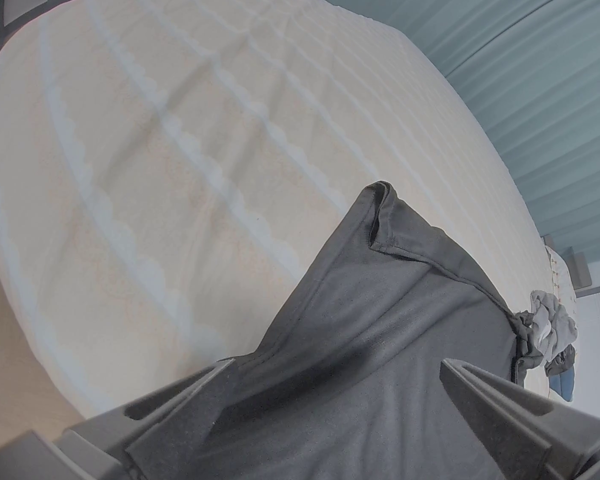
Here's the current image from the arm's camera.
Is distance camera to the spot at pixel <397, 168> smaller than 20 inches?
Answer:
Yes.
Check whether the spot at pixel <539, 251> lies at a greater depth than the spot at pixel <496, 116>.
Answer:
No.
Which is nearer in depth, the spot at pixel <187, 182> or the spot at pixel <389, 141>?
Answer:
The spot at pixel <187, 182>.
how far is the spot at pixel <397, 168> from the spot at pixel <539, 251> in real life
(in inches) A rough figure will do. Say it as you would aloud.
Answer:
Forty-four inches.
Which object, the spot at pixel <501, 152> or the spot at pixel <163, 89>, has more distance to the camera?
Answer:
The spot at pixel <501, 152>.
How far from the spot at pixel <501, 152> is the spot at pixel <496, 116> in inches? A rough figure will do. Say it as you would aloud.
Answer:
Nine inches.
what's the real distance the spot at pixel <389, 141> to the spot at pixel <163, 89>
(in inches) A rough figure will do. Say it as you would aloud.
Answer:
Ten inches.
